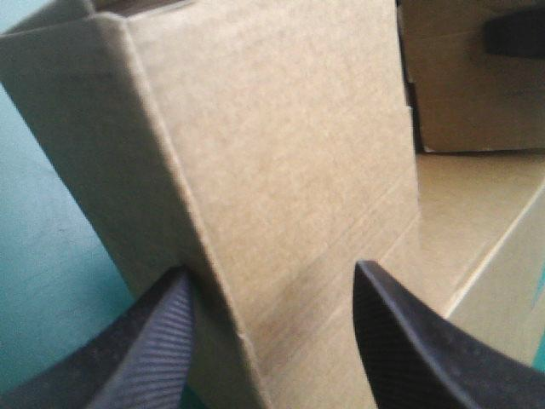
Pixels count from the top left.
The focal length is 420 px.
1. Sideways and up-down adjustment to point the claw at the box seen at (281, 170) in m? A rough figure will do. Count right and up as positive.
(0.00, 0.03)
2. What's the camera's distance to the box seen at (281, 170) in m? A rough figure will do.
0.12
